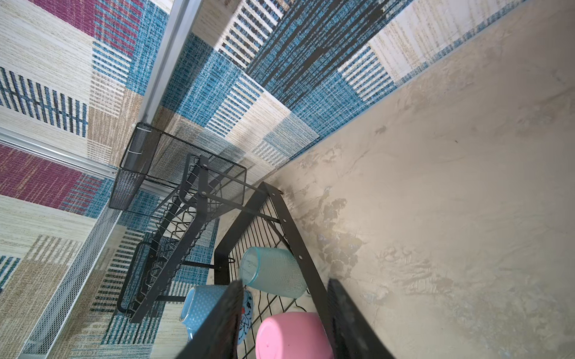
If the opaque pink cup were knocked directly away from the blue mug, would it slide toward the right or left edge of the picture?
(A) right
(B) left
A
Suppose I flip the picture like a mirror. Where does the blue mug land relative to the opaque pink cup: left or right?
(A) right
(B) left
A
